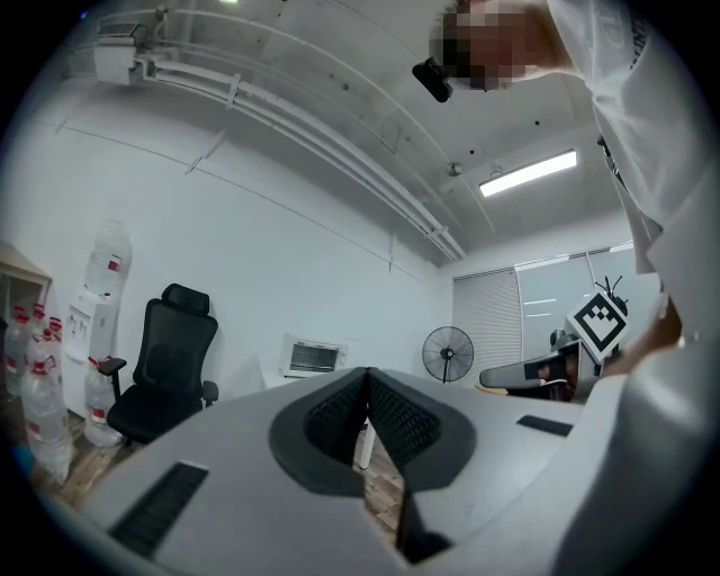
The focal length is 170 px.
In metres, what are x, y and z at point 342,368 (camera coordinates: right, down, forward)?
(-0.152, 0.573, 1.123)

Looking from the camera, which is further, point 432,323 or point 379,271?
point 432,323

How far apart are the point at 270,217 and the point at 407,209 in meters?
1.575

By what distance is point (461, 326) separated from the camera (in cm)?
249.5

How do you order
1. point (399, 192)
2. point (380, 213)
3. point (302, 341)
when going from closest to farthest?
point (302, 341), point (399, 192), point (380, 213)

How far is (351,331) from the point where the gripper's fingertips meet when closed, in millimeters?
1692

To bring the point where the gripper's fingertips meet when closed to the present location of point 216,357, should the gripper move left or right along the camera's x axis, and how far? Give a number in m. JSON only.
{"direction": "left", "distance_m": 1.101}

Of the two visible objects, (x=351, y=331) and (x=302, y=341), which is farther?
(x=351, y=331)

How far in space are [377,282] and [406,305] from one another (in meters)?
0.613

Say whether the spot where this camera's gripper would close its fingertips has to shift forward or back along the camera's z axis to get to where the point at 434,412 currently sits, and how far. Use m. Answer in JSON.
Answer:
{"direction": "back", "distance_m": 0.051}

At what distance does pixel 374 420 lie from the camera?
0.091 metres

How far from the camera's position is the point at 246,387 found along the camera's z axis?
1062 mm

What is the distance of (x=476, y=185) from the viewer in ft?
7.395

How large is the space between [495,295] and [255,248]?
10.194ft

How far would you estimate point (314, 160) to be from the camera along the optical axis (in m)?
1.762

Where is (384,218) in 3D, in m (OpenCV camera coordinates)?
(0.291, -1.000, 2.360)

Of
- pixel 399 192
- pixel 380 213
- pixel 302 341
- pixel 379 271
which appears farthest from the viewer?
pixel 380 213

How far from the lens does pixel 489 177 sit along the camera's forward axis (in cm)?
203.8

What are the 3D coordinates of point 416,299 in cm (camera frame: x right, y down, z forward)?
(80.3, 19.1, 252.2)

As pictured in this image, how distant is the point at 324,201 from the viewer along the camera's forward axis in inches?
69.36

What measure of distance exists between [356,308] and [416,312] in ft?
3.665

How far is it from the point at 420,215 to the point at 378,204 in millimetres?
644

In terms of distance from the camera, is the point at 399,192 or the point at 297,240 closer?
the point at 297,240

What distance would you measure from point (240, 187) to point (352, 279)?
4.744ft

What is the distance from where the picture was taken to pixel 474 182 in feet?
7.327

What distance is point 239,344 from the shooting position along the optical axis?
109.4cm

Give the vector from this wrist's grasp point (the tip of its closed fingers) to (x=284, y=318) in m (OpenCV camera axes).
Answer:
(-0.685, 0.215, 1.234)
